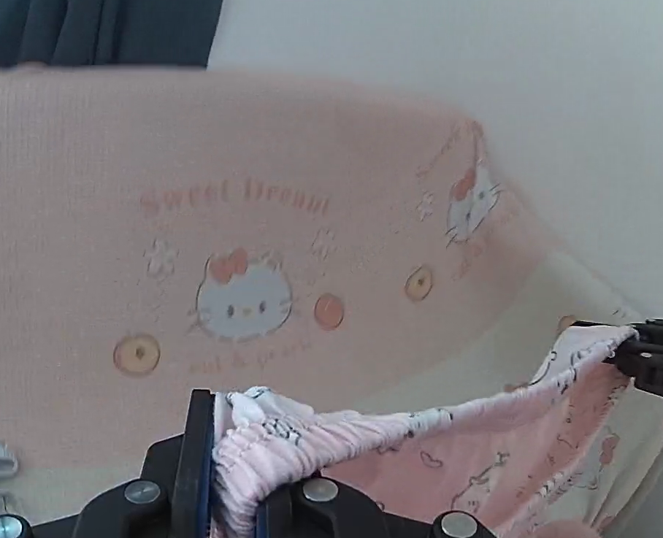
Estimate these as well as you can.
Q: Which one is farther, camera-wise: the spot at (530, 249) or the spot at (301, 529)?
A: the spot at (530, 249)
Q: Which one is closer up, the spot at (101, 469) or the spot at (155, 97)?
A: the spot at (101, 469)
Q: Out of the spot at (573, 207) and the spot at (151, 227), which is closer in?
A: the spot at (151, 227)
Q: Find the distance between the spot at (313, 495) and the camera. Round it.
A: 8 cm
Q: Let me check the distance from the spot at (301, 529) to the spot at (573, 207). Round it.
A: 91 cm
